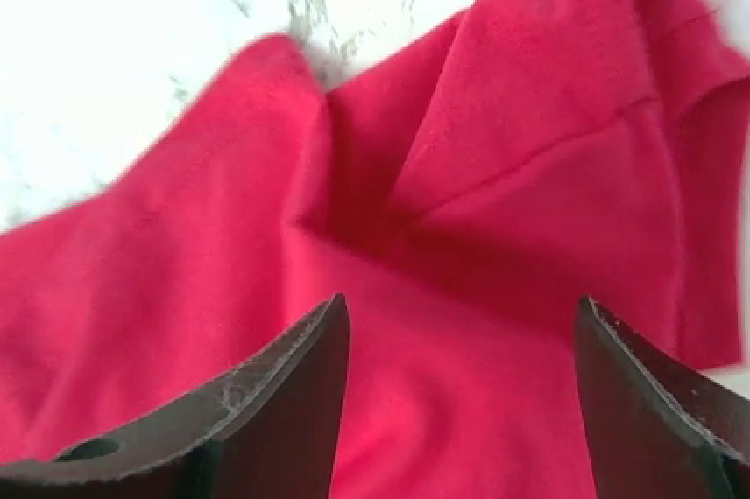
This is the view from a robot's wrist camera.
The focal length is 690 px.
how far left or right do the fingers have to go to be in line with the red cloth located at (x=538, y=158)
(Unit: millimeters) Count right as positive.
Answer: 20
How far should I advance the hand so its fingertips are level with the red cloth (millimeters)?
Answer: 46
